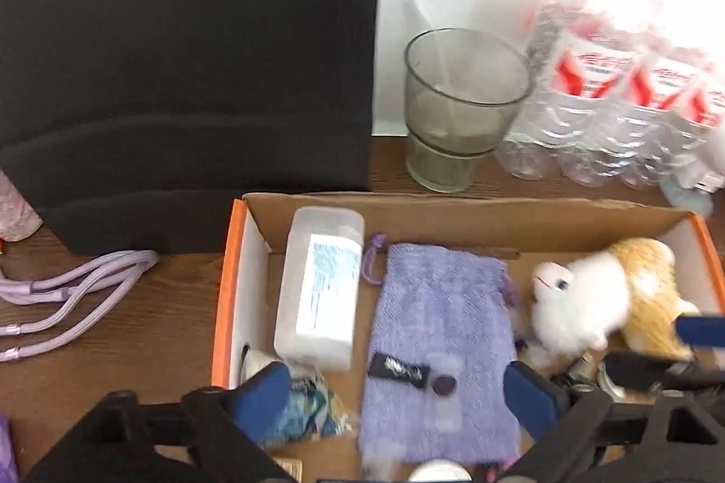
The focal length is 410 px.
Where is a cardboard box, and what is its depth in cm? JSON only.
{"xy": [455, 220], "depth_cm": 25.7}
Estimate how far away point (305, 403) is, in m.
0.205
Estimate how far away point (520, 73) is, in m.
0.251
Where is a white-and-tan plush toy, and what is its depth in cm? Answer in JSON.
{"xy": [604, 302], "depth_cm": 23.9}
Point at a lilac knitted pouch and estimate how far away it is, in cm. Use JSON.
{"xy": [439, 355], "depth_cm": 25.4}
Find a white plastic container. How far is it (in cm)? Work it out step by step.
Pixel: (320, 294)
Endpoints: (311, 366), (327, 206)
Size in pixels = √((327 - 311)² + (366 - 206)²) = 161 px
Real size ≈ 8.9 cm
Distance = focal length · real size / size in pixels = 410 · 8.9 / 161 = 22.7 cm
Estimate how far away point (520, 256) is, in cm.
29.3
